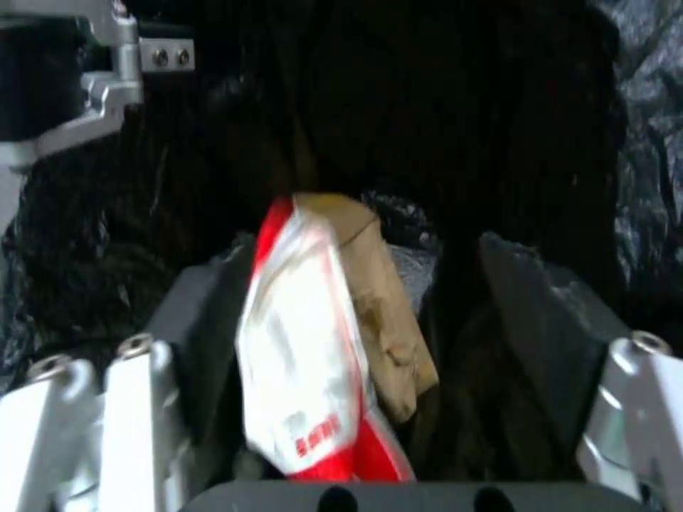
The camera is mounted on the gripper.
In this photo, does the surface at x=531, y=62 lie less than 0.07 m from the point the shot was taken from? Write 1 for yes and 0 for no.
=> 0
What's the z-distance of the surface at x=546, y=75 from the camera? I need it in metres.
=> 0.169
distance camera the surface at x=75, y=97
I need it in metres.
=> 0.125
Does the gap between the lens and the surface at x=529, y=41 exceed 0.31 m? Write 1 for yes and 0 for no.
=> 0
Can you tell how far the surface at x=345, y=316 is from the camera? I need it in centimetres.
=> 21.2
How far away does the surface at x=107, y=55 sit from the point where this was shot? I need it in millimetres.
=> 135
